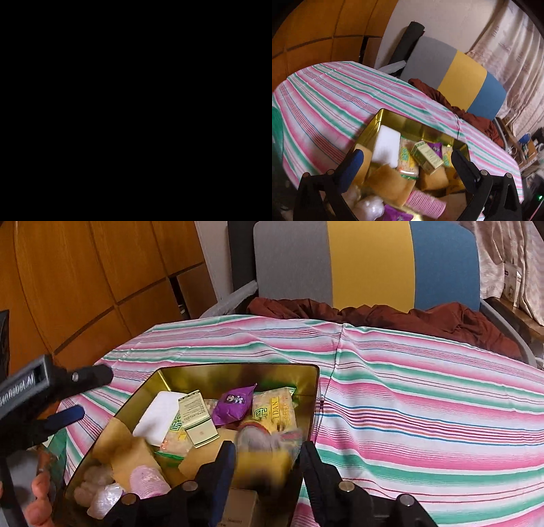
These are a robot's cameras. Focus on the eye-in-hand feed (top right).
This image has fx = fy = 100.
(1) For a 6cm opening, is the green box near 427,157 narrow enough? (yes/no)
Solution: Yes.
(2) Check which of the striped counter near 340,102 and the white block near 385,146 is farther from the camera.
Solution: The striped counter.
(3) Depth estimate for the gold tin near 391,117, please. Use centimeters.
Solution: 27.6cm.
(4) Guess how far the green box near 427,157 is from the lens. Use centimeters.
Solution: 19.5cm.
